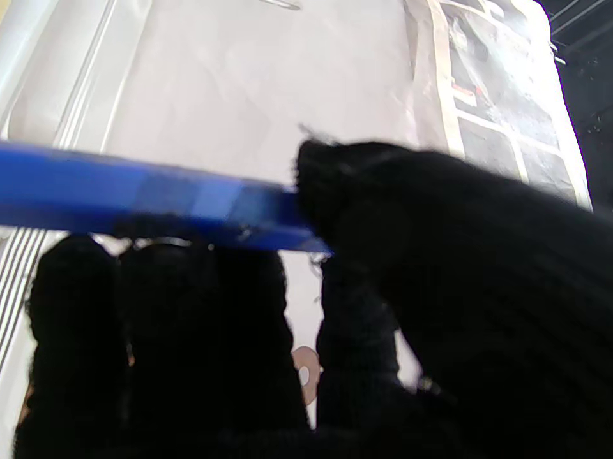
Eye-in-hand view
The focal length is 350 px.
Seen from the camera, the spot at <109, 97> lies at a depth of sixteen inches.
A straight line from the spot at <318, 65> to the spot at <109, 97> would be fifteen inches long.
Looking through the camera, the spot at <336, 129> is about twenty-four inches away.
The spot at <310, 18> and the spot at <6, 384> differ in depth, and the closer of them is the spot at <6, 384>.
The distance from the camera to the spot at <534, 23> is thirty-eight inches.
